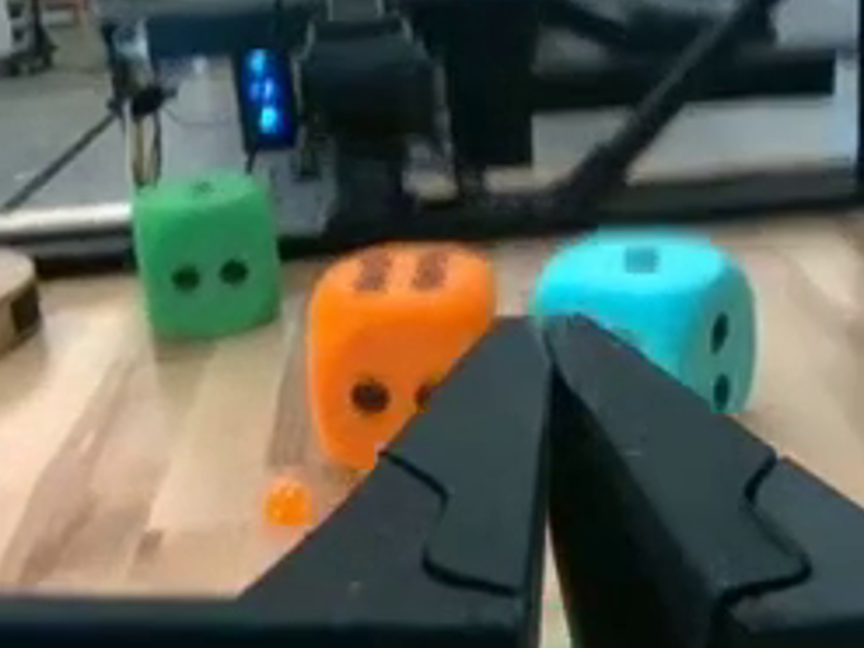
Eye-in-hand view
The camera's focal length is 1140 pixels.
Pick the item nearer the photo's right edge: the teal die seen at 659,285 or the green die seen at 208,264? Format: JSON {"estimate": "the teal die"}
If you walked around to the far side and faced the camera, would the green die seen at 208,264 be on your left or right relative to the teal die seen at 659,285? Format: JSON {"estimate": "right"}
